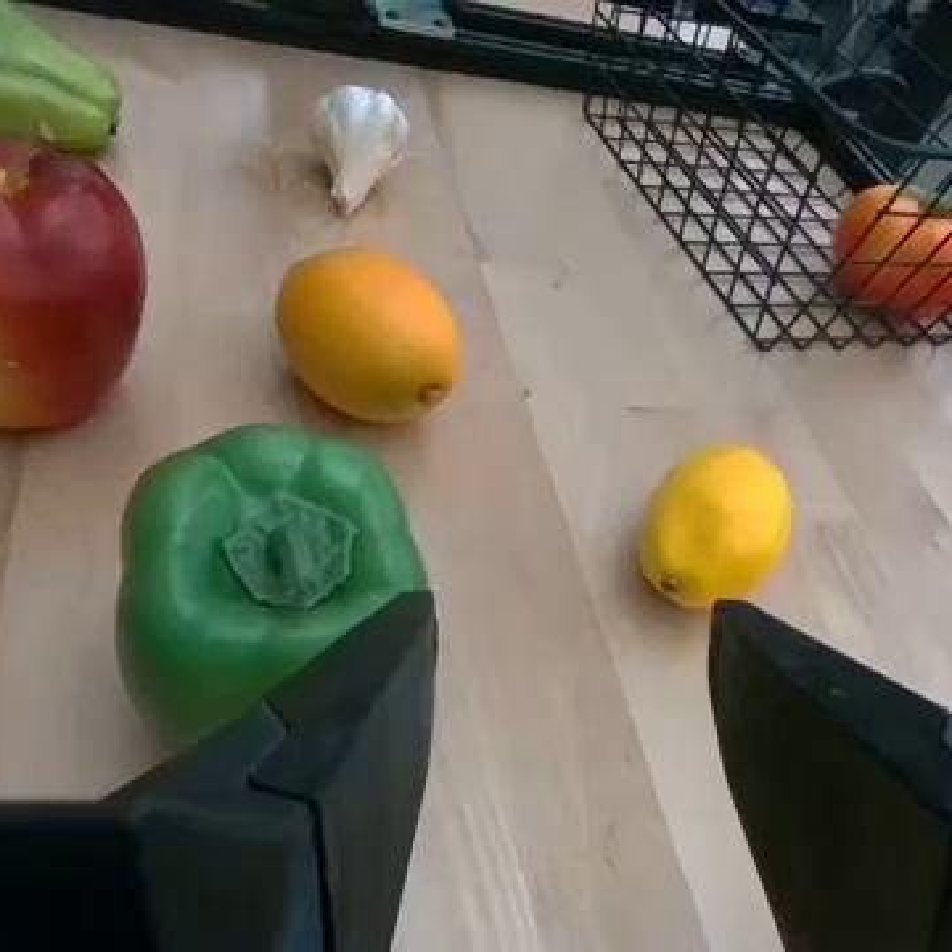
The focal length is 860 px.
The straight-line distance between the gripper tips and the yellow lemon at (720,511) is 8 inches.
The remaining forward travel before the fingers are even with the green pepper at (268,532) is 3 inches.
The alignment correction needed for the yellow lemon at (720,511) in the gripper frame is 3 inches right and 2 inches down.
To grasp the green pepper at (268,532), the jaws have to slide left.
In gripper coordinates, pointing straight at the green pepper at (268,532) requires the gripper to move down.
